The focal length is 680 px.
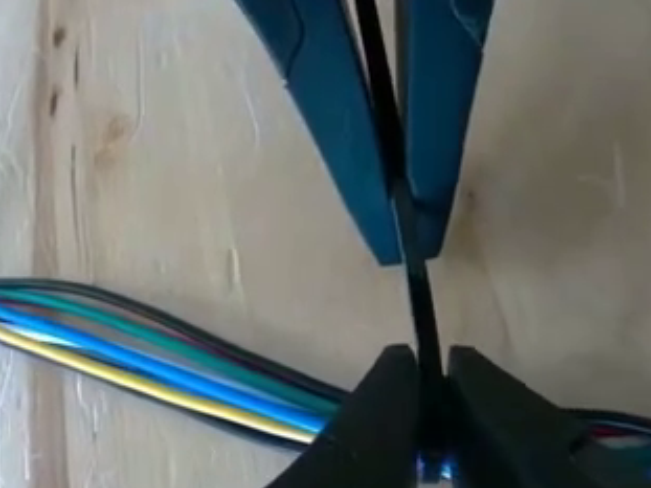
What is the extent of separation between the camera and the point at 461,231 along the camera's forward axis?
0.12 m

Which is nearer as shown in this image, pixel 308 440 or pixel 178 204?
pixel 308 440

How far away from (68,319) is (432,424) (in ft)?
0.27

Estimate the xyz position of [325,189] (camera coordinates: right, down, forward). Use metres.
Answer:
(0.000, -0.011, 0.137)

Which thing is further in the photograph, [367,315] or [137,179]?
[137,179]

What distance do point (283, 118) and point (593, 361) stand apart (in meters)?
0.08

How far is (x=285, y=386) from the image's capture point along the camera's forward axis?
0.382 ft

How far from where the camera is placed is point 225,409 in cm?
11.7

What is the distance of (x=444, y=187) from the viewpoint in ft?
0.35

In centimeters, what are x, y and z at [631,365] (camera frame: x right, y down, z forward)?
(5.0, 2.0, 10.7)

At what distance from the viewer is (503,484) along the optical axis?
0.07 meters

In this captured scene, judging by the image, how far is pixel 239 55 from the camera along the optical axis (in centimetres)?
16.4

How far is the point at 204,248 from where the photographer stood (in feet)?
0.45

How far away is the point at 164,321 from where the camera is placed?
131mm

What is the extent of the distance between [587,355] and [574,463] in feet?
0.16

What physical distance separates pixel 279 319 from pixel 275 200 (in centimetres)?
2.6

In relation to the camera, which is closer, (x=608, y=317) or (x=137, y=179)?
(x=608, y=317)
